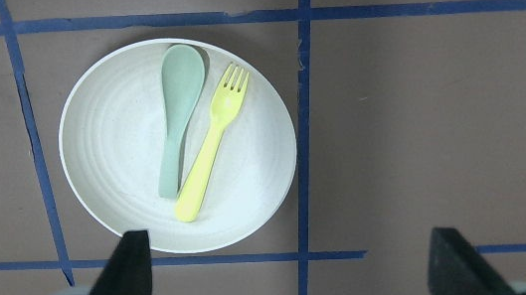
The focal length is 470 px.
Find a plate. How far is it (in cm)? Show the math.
Position in the image: (111, 138)
Opposite edges: (66, 101), (288, 188)
Size in pixels = sqrt((288 - 66)^2 + (188 - 101)^2) = 238 px
Actual size ≈ 19.5 cm
Depth = focal length * actual size / size in pixels = 470 * 19.5 / 238 = 38.5 cm
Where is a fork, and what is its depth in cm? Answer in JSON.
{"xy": [229, 96], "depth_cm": 38.3}
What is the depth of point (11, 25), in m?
0.374
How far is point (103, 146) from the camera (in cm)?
40.8
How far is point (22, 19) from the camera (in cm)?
37.2
